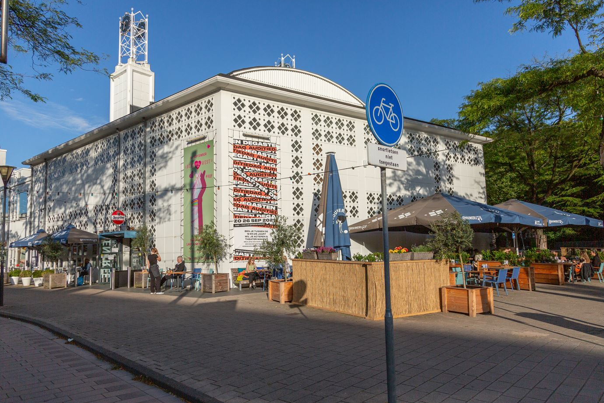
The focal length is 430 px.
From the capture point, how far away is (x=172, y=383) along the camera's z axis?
5146 millimetres

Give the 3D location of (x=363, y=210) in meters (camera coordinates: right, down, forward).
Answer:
(2.85, 0.41, 19.94)

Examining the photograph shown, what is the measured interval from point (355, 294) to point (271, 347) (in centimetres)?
307

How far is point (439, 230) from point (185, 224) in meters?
10.9

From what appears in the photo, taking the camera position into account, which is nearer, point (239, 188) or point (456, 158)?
point (239, 188)

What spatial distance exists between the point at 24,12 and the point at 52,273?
14063 mm

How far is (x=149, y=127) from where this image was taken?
20.4 meters

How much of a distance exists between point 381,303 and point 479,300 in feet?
7.44

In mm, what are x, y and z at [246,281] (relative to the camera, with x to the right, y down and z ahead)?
(-2043, 2933, 15721)

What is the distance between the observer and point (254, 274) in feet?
51.0

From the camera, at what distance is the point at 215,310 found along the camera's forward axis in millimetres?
11019

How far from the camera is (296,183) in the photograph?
1777 cm

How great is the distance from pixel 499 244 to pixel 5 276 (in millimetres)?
32378

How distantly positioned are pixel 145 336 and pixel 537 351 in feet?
21.5

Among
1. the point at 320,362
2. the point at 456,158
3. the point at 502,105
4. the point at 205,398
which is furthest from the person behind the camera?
the point at 456,158

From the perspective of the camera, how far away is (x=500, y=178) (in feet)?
109

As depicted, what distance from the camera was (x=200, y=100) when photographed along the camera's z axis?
57.2 feet

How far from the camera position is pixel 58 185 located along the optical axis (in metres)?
28.7

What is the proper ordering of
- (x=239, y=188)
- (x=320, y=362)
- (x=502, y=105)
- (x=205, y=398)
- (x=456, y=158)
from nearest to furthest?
(x=205, y=398) → (x=320, y=362) → (x=502, y=105) → (x=239, y=188) → (x=456, y=158)

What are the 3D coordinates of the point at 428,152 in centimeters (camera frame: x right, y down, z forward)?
(685, -263, 2335)

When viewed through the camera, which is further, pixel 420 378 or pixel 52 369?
pixel 52 369

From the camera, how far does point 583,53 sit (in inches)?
466

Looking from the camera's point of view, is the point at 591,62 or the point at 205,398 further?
the point at 591,62
